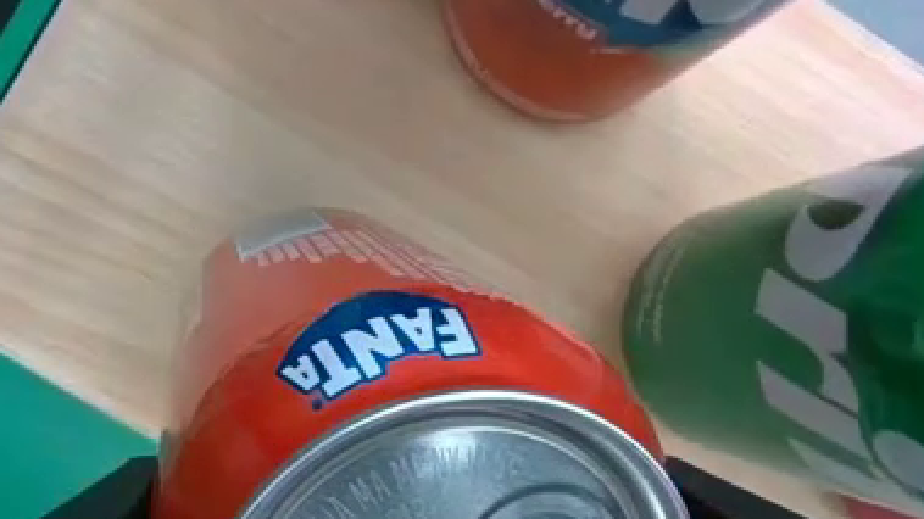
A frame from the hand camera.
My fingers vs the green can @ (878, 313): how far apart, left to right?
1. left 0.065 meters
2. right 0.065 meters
2. right 0.065 meters
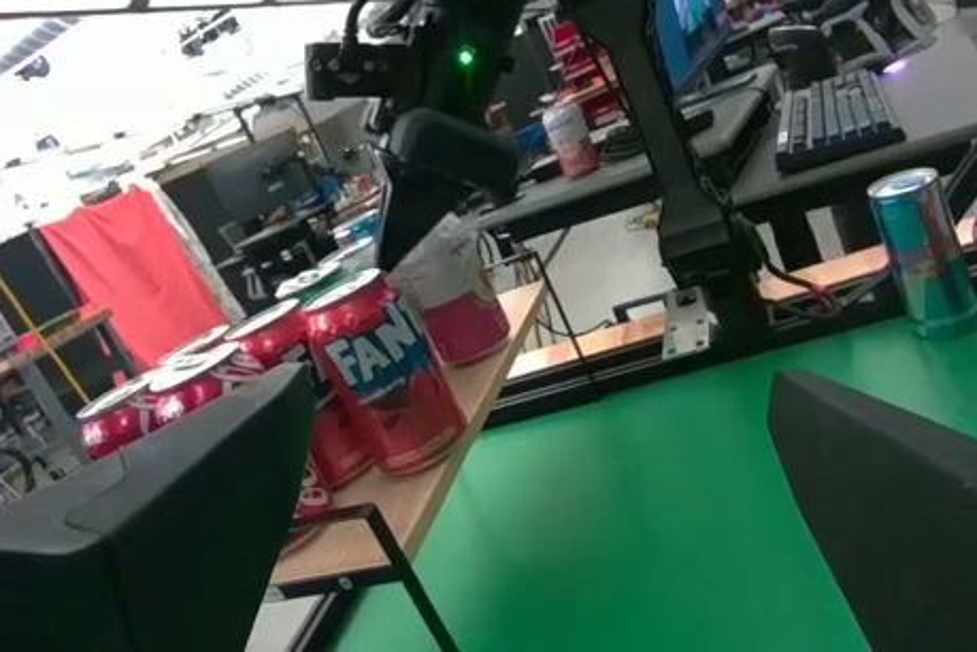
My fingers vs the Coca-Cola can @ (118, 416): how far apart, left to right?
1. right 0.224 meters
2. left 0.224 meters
2. left 0.224 meters
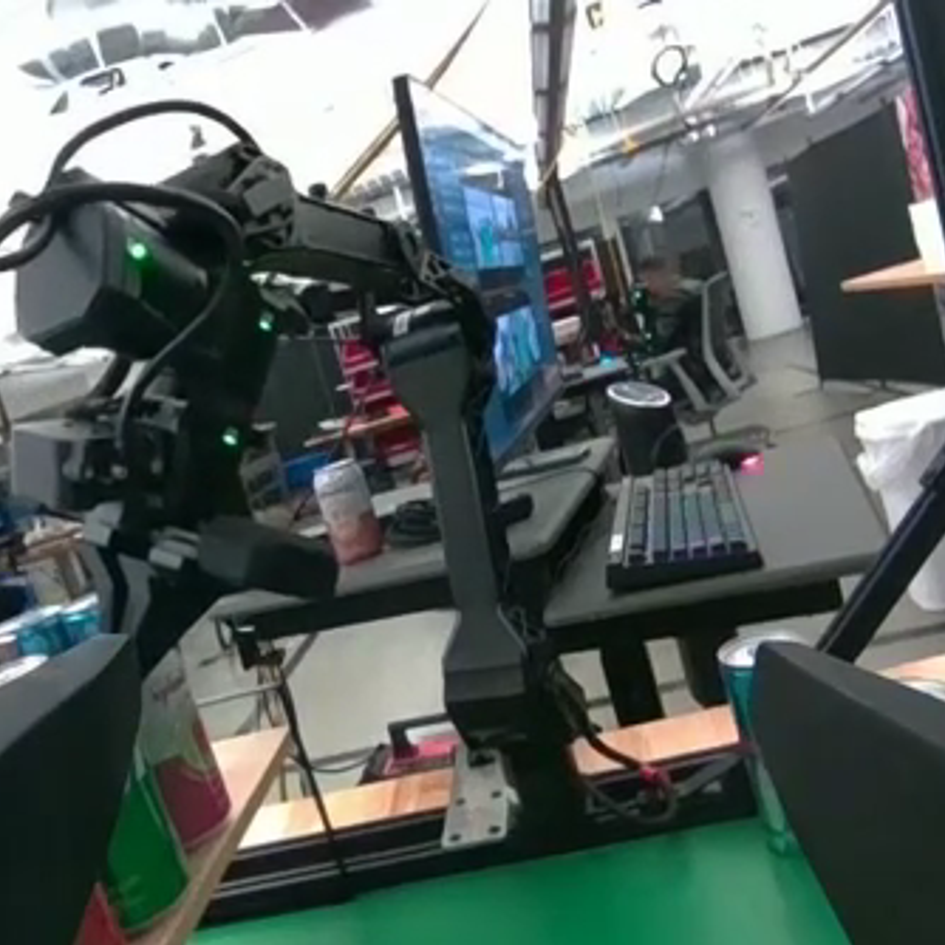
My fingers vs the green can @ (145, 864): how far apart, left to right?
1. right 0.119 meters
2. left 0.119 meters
2. left 0.119 meters
